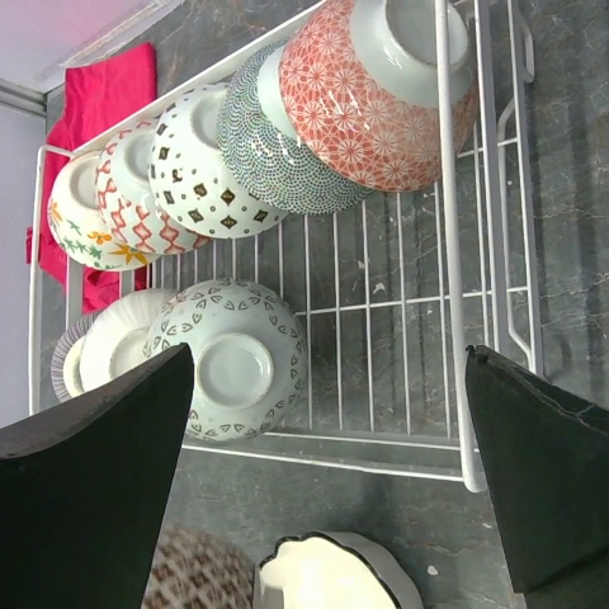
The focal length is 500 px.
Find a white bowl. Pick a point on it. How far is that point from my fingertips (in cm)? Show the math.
Where the fingertips would meet: pixel (327, 362), depth: about 14.9 cm
White bowl: pixel (137, 222), depth: about 37.6 cm
Ahead = object depth - fingertip depth = 37.6 - 14.9 = 22.7 cm
Right of the fingertips: about -14.7 cm
Down from the fingertips: about -8.0 cm
Distance = sqrt(ahead^2 + right^2 + down^2) = sqrt(22.7^2 + (-14.7)^2 + (-8.0)^2) = 28.2 cm
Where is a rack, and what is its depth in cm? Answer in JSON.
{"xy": [382, 409], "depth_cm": 37.1}
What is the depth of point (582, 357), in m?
0.290
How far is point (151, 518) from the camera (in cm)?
11.5
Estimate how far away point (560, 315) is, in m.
0.299
